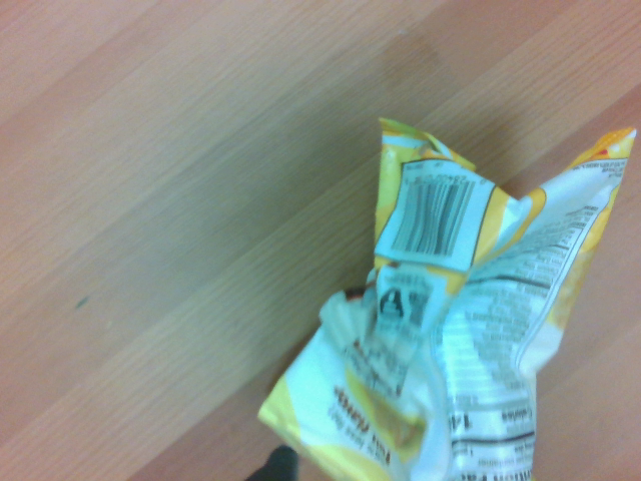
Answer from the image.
**What depth does the camera see the surface at (x=465, y=259) at? Round it. Don't use digits.**
Sixteen centimetres

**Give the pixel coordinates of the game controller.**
Can't see any game controller

**Is a black-and-white barcode in the frame?**
Yes

**Looking at this photo, what's the depth of the surface at (x=435, y=359)? Round it. Don't use digits.**
Sixteen centimetres

